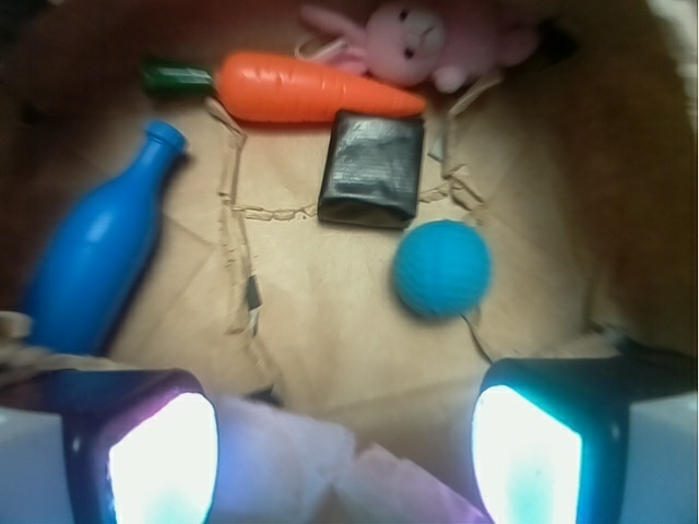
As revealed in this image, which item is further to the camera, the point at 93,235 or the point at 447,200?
the point at 447,200

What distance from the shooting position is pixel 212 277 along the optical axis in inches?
6.26

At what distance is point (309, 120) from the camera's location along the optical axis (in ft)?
0.543

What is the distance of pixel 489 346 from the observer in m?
0.165

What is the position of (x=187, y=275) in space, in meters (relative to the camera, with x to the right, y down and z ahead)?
(-0.064, 0.004, 0.158)

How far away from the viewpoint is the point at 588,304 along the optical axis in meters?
0.167

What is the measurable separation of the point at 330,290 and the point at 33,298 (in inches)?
4.54

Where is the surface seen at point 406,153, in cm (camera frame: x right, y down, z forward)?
(3.2, -4.9, 15.4)

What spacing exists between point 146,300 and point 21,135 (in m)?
0.097

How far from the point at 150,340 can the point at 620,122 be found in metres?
0.229

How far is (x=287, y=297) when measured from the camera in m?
0.163

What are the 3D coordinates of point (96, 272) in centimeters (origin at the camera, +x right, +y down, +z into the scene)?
(-8.7, 0.2, 12.9)

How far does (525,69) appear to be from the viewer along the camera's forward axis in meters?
0.170

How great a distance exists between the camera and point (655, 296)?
0.140 metres

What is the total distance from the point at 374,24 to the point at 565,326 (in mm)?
166

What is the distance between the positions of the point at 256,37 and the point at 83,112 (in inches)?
3.51

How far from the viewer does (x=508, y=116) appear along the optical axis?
0.177 metres

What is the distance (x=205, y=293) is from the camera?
6.22 inches

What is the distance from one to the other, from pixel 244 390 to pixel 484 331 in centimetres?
11.2
